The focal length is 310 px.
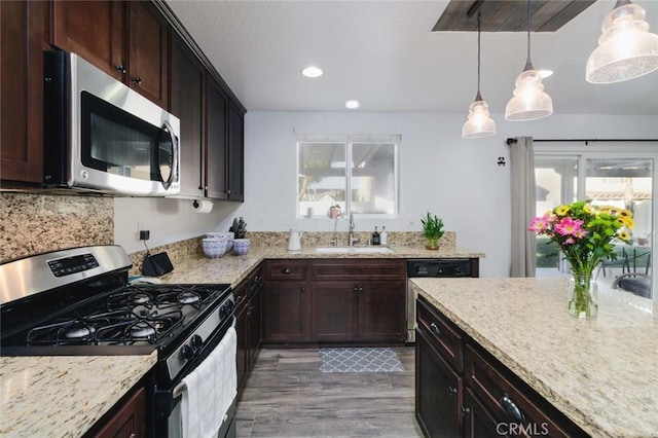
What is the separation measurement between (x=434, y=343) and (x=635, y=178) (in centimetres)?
402

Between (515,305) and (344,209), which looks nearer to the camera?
(515,305)

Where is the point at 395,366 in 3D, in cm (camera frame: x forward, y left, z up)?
(264, -56, -125)

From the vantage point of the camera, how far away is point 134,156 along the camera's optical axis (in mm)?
1237

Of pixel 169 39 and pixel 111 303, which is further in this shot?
pixel 169 39

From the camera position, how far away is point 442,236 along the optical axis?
3.60 metres

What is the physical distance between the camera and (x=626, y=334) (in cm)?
104

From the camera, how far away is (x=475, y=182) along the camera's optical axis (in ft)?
11.9

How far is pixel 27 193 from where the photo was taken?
4.08 ft

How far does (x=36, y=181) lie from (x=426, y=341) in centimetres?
175

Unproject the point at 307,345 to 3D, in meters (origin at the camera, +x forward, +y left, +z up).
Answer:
(2.98, 0.20, -1.21)

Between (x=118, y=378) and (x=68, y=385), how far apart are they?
0.34ft

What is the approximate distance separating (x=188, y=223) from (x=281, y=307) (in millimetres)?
1139

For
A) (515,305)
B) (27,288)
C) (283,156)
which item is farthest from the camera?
(283,156)

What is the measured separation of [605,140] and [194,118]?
171 inches

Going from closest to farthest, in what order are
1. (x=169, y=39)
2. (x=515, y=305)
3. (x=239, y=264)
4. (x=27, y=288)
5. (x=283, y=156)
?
(x=27, y=288), (x=515, y=305), (x=169, y=39), (x=239, y=264), (x=283, y=156)

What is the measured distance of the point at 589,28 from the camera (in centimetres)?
190

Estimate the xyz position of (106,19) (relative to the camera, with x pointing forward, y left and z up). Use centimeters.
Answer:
(123, 88, 79)

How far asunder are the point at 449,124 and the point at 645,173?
8.12 ft

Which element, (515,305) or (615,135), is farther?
(615,135)

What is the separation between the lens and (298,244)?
10.3 ft

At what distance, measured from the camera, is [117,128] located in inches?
45.5

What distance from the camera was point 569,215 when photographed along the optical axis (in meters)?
1.21
